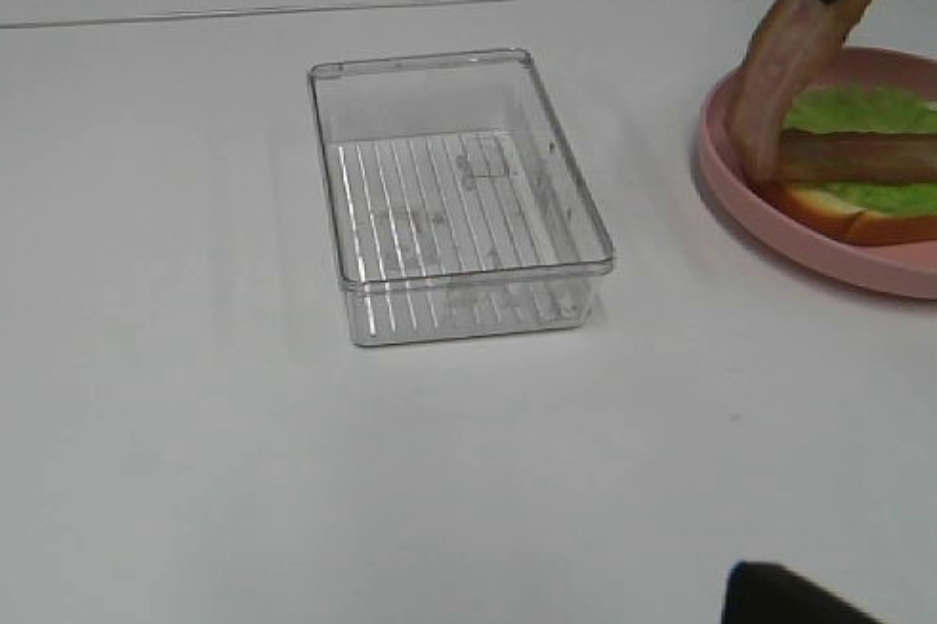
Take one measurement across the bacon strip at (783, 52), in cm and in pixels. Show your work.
Actual span ≈ 3.8 cm
Endpoints: (754, 35), (817, 72)
Span in pixels = √((817 - 754)² + (72 - 35)²) = 73 px
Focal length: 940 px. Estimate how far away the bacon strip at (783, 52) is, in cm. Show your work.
Depth = focal length · actual span / span in pixels = 940 · 3.8 / 73 = 48.9 cm
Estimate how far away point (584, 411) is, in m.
0.452
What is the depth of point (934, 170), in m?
0.511
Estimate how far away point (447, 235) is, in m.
0.535
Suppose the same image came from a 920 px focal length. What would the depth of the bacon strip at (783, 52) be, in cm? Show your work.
Depth = focal length · actual span / span in pixels = 920 · 3.8 / 73 = 47.9 cm
